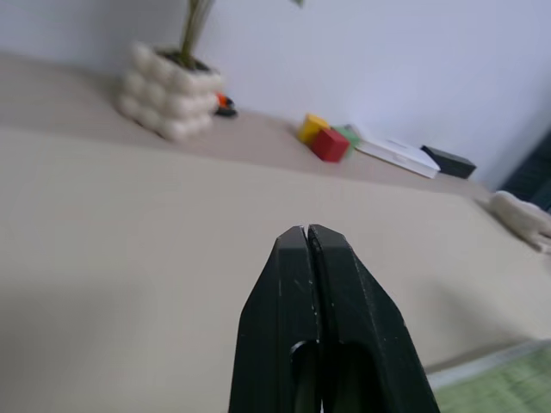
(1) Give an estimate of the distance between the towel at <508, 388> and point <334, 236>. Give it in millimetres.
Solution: ~277mm
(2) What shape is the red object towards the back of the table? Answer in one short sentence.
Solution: The red object is shaped like a cube.
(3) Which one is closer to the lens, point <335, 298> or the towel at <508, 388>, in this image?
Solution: Point <335, 298> is closest.
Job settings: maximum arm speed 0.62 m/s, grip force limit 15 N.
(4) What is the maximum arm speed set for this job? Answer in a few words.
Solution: 0.62 m/s
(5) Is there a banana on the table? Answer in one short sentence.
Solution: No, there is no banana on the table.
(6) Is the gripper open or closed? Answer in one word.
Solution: Closed
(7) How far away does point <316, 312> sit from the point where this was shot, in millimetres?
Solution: About 63mm.
